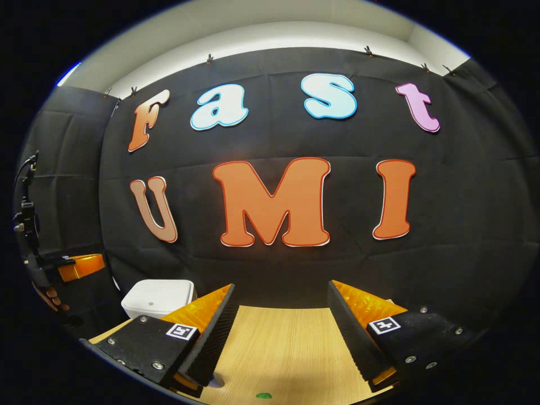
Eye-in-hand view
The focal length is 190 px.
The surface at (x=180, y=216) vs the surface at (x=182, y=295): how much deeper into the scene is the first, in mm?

237

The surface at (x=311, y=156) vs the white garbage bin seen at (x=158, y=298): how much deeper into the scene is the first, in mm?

203

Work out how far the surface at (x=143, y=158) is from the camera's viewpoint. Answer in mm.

603

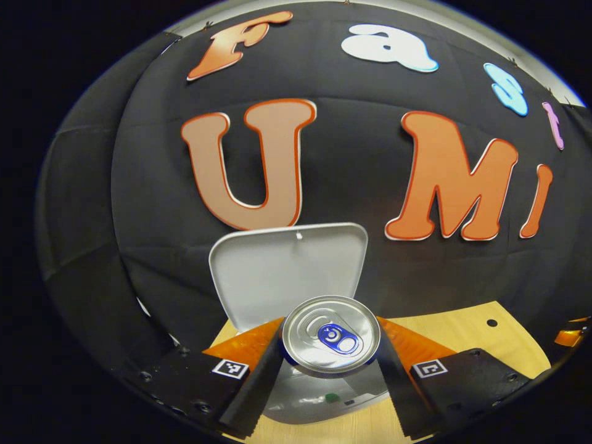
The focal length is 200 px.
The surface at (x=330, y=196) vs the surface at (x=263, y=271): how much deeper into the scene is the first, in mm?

151

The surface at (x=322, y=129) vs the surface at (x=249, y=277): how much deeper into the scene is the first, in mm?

108

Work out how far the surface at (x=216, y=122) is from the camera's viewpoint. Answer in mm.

370

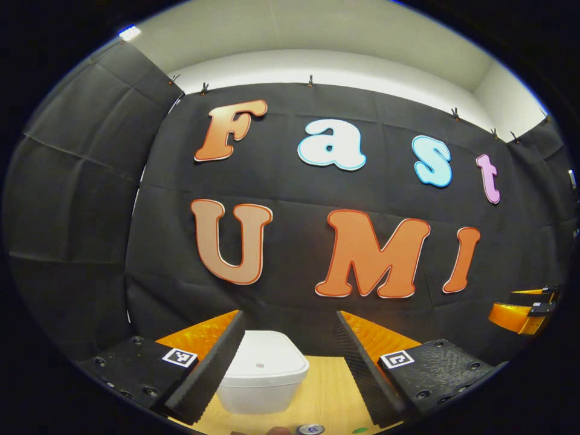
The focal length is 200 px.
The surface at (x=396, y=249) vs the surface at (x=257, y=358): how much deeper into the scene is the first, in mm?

145

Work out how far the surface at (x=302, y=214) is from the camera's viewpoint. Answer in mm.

617

